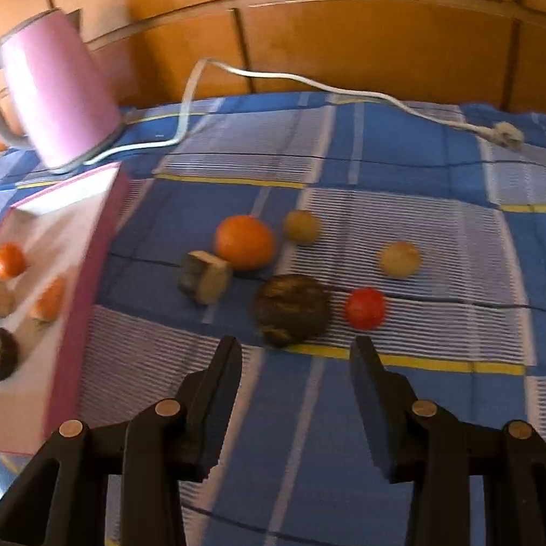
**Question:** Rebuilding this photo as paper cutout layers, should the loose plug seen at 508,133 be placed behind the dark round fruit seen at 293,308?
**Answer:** yes

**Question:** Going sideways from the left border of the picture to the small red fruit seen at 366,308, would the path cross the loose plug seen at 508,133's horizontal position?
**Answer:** no

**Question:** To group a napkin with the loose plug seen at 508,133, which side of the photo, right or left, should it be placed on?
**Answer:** right

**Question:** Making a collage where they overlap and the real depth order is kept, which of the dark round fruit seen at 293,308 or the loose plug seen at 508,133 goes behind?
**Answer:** the loose plug

